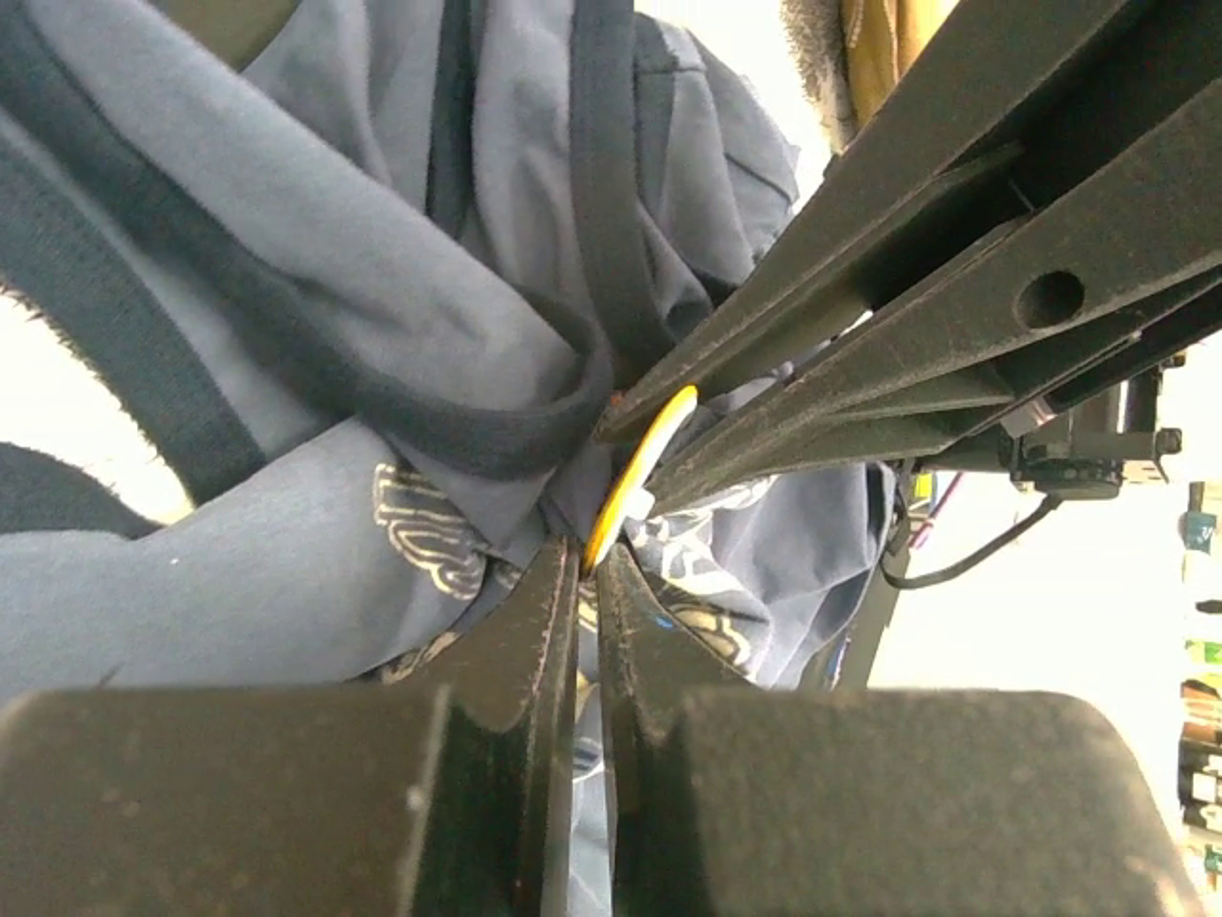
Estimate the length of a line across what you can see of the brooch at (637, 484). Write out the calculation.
Real size ≈ 3.9 cm
Edges: (598, 564), (687, 386)
Size in pixels = √((687 - 598)² + (564 - 386)²) = 199 px
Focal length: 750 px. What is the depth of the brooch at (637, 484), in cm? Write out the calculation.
Distance from the camera = focal length · real size / size in pixels = 750 · 3.9 / 199 = 14.7 cm
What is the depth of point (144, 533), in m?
0.123
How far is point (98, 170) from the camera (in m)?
0.123
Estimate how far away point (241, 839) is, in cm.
3.0
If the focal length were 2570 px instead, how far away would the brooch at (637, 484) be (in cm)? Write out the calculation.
Distance from the camera = focal length · real size / size in pixels = 2570 · 3.9 / 199 = 50.4 cm
